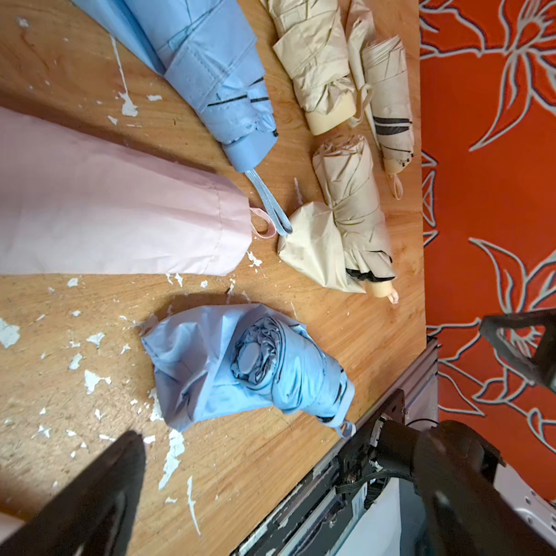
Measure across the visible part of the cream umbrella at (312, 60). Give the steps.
Physical span ≈ 6.0 cm
Edge pixels: (285, 68), (347, 51)
Apparent span = √((347 − 285)² + (68 − 51)²) = 64 px
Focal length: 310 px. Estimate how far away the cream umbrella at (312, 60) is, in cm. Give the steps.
Distance = focal length × physical span ÷ apparent span = 310 × 6.0 ÷ 64 = 29.1 cm
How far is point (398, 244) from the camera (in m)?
0.523
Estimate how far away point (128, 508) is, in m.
0.087
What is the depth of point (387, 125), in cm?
42.2
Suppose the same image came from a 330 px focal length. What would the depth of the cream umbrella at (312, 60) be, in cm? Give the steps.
Distance = focal length × physical span ÷ apparent span = 330 × 6.0 ÷ 64 = 30.9 cm
